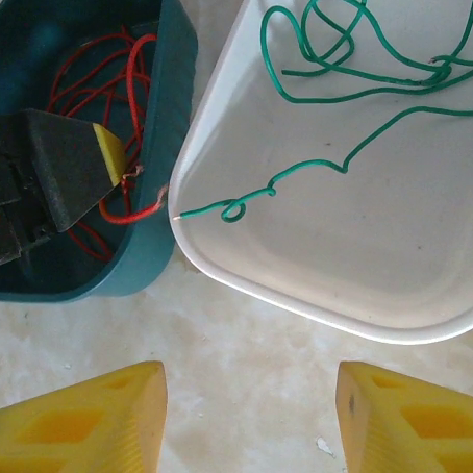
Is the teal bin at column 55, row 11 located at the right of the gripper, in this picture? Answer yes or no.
no
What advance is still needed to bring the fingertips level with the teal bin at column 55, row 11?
30.2 centimeters
